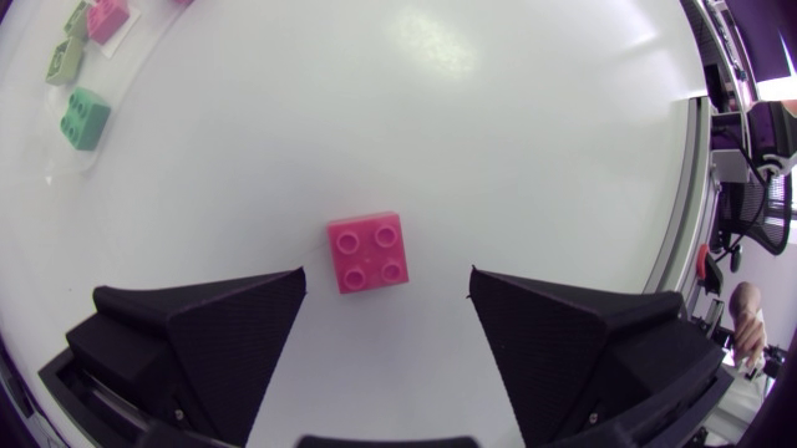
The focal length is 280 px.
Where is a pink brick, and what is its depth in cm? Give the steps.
Position in the image: (366, 240)
Opposite edges: (362, 217), (374, 288)
Span in pixels = sqrt((374 - 362)^2 + (288 - 217)^2) = 72 px
Physical span: about 3.2 cm
Depth = focal length * physical span / span in pixels = 280 * 3.2 / 72 = 12.4 cm
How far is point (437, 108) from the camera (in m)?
0.139
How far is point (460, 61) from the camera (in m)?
0.140
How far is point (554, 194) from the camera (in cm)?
15.4
